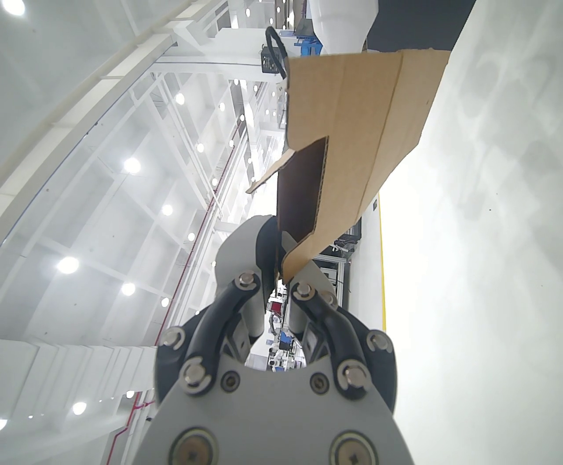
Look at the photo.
Estimate the true distance between the surface at [427, 121] and the surface at [140, 20]. ~5.57 m
I'd like the distance from the camera to the surface at [474, 378]. ~0.25 m
How far away does the surface at [152, 41] sit from the point where this was shot? ~3.64 m
